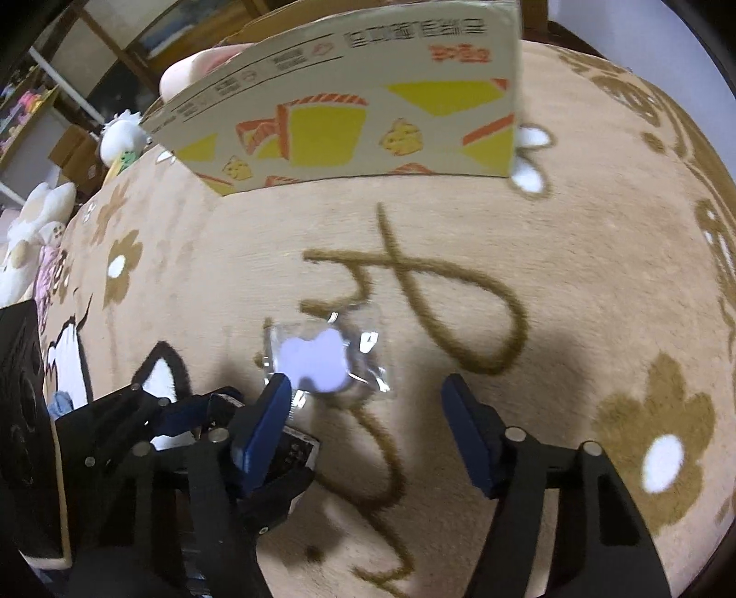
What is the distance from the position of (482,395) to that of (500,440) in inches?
1.84

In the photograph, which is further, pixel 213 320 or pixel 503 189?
pixel 213 320

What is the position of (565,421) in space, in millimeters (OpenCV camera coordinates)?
(92, 54, 100)

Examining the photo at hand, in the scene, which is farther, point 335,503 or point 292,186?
point 292,186

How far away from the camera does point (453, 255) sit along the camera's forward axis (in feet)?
0.456

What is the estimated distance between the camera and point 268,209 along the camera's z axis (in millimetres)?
193

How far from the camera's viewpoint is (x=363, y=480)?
0.402 ft

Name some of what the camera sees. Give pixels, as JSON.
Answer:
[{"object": "pink soft roll", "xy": [198, 69]}]

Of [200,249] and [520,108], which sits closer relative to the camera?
[520,108]

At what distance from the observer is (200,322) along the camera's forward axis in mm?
182

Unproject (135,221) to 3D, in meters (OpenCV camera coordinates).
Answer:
(-0.321, -0.117, 0.284)

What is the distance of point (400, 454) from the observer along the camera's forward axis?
0.121 meters

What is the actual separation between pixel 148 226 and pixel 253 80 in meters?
0.266

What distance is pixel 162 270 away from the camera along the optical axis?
219mm

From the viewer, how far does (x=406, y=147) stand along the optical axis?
0.462 feet

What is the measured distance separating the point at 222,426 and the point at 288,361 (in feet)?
0.168

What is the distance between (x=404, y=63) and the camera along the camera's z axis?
8.7 cm

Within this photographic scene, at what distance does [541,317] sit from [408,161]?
0.373ft
